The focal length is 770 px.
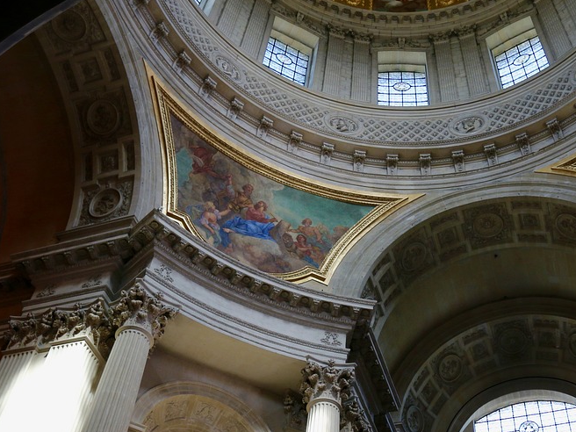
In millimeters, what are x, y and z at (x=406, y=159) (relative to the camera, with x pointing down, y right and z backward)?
(-1373, 2898, -18608)

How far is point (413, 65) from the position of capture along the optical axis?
74.1 ft

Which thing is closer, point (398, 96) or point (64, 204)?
point (64, 204)

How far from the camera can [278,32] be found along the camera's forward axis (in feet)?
72.9

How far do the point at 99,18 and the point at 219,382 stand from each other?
706 centimetres

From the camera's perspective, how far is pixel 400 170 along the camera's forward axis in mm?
18416

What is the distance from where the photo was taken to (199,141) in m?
16.4

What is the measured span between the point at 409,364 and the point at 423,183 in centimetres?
470

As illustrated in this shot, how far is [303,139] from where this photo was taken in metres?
18.3

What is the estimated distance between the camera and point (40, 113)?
1565 centimetres

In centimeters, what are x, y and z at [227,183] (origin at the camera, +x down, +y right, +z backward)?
(-67, -123, -1631)

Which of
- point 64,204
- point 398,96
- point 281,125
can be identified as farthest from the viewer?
point 398,96

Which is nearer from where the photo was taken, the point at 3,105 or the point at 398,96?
the point at 3,105

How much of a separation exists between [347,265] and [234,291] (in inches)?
121

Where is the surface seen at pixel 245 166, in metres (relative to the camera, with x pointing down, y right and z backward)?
(-1.06, -0.90, -16.87)

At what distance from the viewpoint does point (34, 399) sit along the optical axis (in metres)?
11.3

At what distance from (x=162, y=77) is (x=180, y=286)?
5.05m

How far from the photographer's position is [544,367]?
66.0ft

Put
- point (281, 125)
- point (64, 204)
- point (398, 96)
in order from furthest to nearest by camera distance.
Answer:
point (398, 96) > point (281, 125) > point (64, 204)

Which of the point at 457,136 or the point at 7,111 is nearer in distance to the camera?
the point at 7,111

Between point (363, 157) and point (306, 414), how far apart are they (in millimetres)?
7261

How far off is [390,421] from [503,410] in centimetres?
584

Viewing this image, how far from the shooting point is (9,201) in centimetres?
1565
